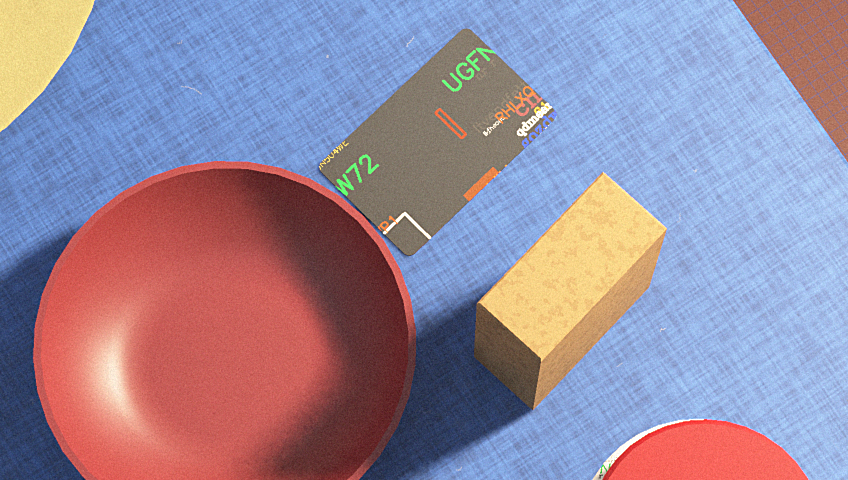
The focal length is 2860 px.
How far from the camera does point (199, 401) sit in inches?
44.60

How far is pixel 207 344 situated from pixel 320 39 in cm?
13.6

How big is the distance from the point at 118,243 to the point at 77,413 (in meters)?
0.070

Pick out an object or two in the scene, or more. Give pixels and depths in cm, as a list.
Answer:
- box (567, 290): 105.0 cm
- card (437, 141): 116.3 cm

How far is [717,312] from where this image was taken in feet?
3.757

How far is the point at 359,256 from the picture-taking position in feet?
3.703

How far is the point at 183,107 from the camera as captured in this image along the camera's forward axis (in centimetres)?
116.8

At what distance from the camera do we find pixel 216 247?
3.758 ft

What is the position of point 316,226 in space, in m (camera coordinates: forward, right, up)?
(1.135, -0.043, 0.005)

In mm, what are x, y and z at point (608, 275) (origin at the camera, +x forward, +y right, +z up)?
(1052, 68, -13)

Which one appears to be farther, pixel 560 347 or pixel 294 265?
pixel 294 265

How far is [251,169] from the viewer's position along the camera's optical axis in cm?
112.7

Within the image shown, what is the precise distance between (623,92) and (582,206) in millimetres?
122

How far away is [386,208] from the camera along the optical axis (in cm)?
115.6

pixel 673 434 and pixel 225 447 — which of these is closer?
pixel 673 434

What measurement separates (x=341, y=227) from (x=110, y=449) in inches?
4.94

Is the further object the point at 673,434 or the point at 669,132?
the point at 669,132

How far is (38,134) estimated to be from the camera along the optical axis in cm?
116.5
